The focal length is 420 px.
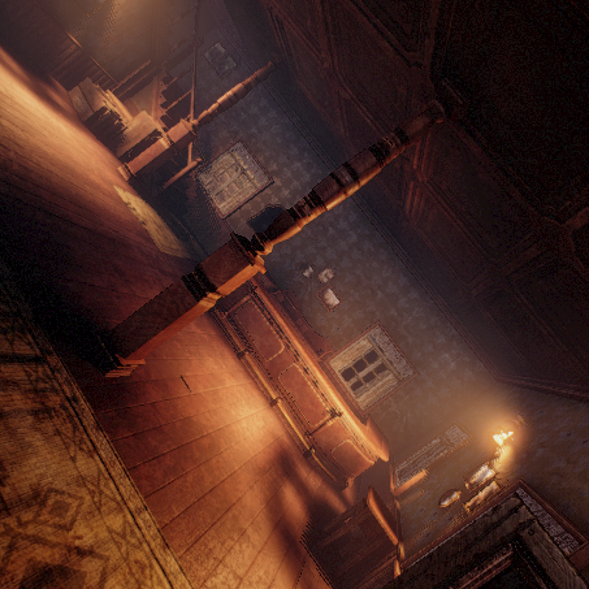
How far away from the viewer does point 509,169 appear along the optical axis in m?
3.61

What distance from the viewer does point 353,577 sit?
492cm

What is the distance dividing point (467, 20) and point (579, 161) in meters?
1.28

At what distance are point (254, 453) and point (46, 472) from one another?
302cm

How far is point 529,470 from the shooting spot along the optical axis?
4.39 meters

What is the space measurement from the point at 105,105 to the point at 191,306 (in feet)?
22.7

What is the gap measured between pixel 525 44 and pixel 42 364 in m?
3.93

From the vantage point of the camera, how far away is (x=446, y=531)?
4255mm

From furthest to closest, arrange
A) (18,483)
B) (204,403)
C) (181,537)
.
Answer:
(204,403) > (181,537) > (18,483)

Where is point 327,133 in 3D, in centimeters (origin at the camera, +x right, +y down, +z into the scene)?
(75, -351, 914)

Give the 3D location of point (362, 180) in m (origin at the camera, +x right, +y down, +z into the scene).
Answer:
(0.61, -1.00, 3.64)

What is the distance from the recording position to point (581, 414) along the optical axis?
473cm

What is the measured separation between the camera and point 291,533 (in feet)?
15.4

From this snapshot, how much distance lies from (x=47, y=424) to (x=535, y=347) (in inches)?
240

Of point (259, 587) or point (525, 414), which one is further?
point (525, 414)

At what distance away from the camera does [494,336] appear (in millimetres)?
7529

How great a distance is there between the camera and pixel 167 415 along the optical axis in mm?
4173

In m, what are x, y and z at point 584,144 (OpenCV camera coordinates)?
(1.93, -0.99, 2.62)

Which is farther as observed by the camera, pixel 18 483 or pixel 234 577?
pixel 234 577

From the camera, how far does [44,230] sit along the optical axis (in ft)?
15.0

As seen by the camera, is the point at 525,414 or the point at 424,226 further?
the point at 424,226

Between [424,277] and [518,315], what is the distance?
12.9 feet

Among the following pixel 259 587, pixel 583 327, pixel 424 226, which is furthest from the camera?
pixel 424 226
